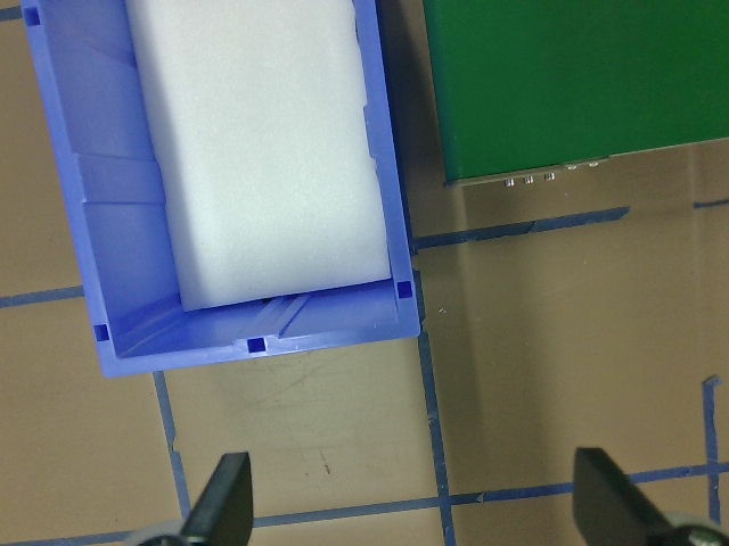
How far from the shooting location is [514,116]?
1.193 ft

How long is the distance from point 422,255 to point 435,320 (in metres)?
0.058

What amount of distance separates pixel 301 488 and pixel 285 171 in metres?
0.290

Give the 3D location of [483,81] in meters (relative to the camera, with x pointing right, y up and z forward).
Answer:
(0.079, 0.132, 0.362)

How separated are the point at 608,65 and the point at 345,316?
0.805 feet

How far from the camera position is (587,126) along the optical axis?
0.361 metres

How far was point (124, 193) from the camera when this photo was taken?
363 mm

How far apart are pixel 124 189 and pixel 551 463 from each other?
41.8cm

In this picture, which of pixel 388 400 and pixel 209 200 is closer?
pixel 209 200

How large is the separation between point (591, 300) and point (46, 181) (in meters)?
0.480

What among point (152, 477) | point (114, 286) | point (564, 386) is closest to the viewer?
point (114, 286)

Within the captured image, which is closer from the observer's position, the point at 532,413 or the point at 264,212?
the point at 264,212

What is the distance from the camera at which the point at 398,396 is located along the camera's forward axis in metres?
0.470

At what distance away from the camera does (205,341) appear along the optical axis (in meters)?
0.342

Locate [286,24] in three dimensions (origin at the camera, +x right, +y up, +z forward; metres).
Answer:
(-0.062, 0.188, 0.397)

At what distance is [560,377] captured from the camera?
1.509 feet

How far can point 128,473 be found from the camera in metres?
0.495

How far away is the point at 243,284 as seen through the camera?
0.424 m

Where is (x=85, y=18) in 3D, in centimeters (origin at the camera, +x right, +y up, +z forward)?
(-18.7, 16.9, 34.7)

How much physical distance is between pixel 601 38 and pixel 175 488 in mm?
514

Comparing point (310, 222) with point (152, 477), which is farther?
point (152, 477)

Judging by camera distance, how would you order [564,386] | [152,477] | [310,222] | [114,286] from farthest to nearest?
[152,477] → [564,386] → [310,222] → [114,286]

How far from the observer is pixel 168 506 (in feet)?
1.634
